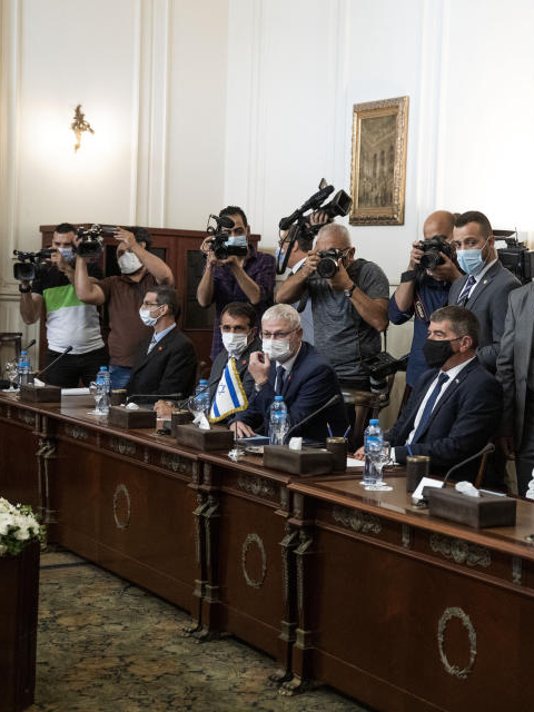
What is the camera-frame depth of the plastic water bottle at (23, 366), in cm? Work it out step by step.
Edges: (22, 349), (24, 386)
Actual span across the line of sight ≈ 20.3 cm
Span in the image = √((24 − 22)² + (386 − 349)²) = 37 px
Focal length ≈ 1080 px
Distance from the camera = focal length × actual span / span in the image = 1080 × 20.3 / 37 = 592.5 cm
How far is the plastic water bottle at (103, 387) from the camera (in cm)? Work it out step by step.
Edges: (103, 366), (102, 415)
Actual span across the line of sight ≈ 24.0 cm
Span in the image = √((103 − 102)² + (415 − 366)²) = 49 px
Distance from the camera = focal length × actual span / span in the image = 1080 × 24.0 / 49 = 529.0 cm
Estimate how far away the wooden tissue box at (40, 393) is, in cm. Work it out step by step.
Edges: (18, 394), (61, 394)
Actual span across the line of sight ≈ 22.5 cm
Span in the image = 61 − 18 = 43 px
Distance from the camera = focal length × actual span / span in the image = 1080 × 22.5 / 43 = 565.1 cm
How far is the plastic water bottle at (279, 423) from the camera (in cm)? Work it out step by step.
Edges: (280, 395), (277, 445)
Actual span across the line of sight ≈ 18.8 cm
Span in the image = √((280 − 277)² + (445 − 395)²) = 50 px
Distance from the camera = focal length × actual span / span in the image = 1080 × 18.8 / 50 = 406.1 cm
